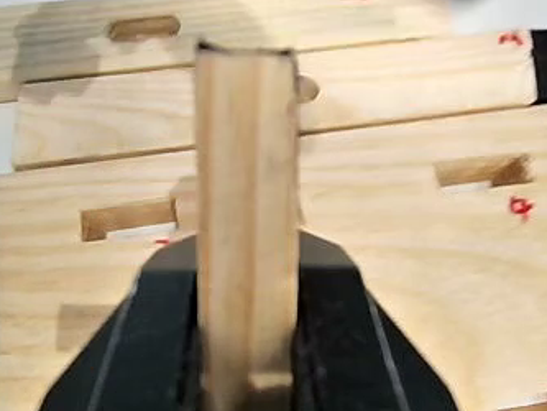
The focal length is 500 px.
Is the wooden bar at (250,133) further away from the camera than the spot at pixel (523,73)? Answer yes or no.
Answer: No.
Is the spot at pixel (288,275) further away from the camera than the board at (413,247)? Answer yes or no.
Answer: No.
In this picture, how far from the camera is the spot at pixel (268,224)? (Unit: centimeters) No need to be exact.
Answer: 6
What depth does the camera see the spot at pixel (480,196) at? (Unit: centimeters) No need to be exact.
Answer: 19
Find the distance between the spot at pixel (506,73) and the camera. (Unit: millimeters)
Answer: 206
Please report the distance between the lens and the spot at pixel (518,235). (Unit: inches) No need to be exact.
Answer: 7
